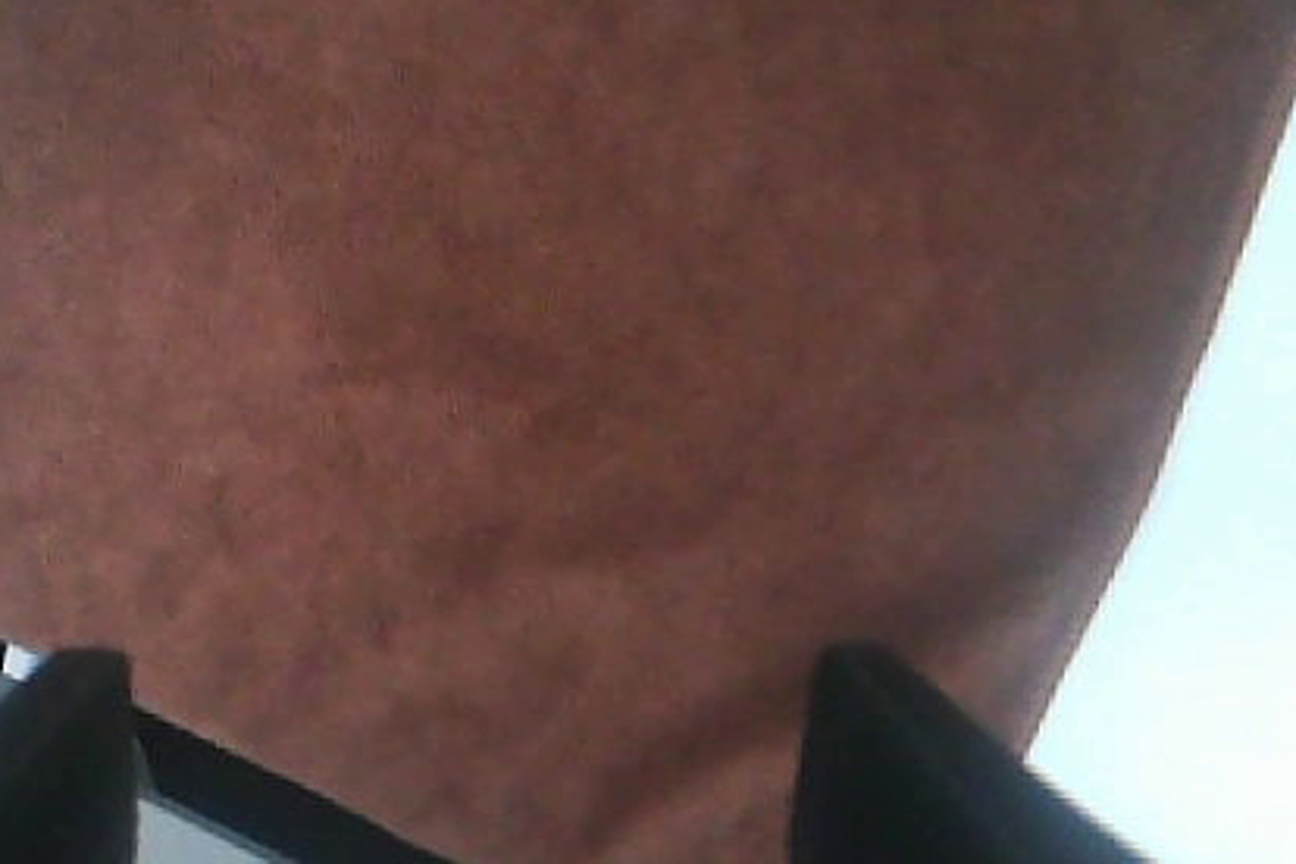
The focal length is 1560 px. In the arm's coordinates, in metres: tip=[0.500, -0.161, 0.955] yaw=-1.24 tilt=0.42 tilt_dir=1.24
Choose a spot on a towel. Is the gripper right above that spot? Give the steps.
Towel: at (527, 195)
Where the gripper would land: (757, 434)
Gap right in the picture ~ -0.043 m
Gap up in the picture ~ 0.043 m
Picture right, in the arm's axes = (cos(yaw), sin(yaw)) = (cos(-1.24), sin(-1.24)) = (0.325, -0.946)
Picture up, in the arm's axes = (-sin(yaw), cos(yaw)) = (0.946, 0.325)
Move = gap right * picture right + gap up * picture up = -0.043 * (0.325, -0.946) + 0.043 * (0.946, 0.325) = (0.027, 0.055) m
New position = tip + move = (0.500, -0.161) + (0.027, 0.055) = (0.527, -0.106) m
Length of the move = sqrt(0.027**2 + 0.055**2) = 0.061 m
Lined up (within 0.02 m)? 0.061 >= 0.02, so no
